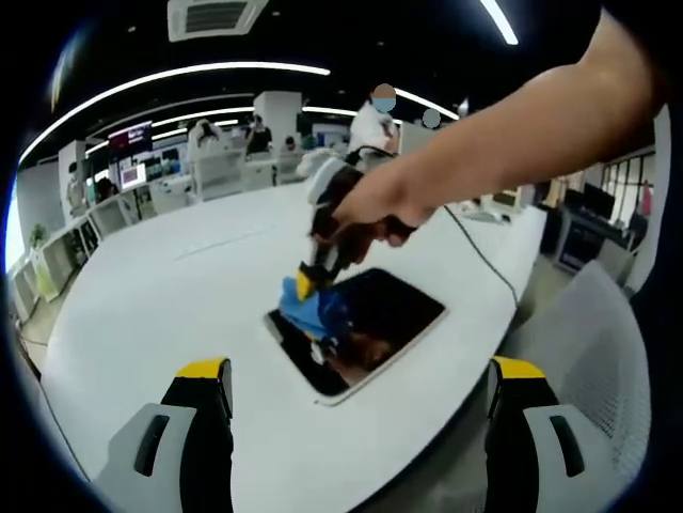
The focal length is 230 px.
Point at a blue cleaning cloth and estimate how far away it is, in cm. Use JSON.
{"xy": [321, 315], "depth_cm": 27.0}
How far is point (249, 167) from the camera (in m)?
2.618
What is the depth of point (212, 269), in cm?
40.0
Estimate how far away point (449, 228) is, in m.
0.661
